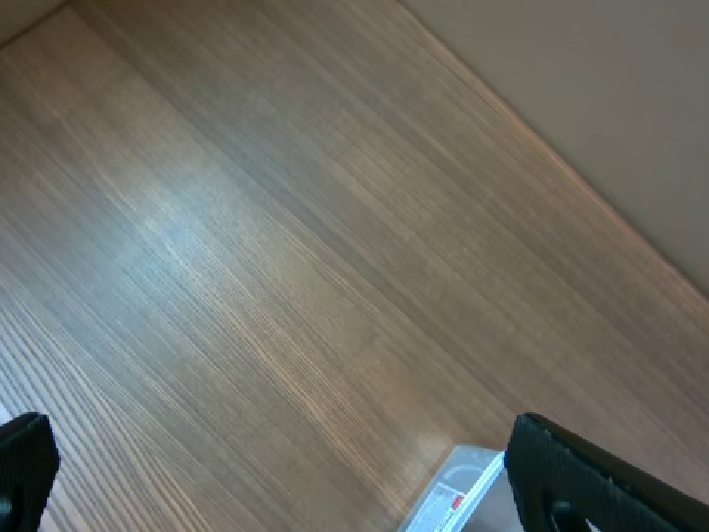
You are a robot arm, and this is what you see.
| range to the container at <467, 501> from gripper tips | 309 mm |
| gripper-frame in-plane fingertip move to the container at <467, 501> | right by 130 mm and down by 228 mm |
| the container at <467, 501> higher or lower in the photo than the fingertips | lower |
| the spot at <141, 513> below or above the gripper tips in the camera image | below |
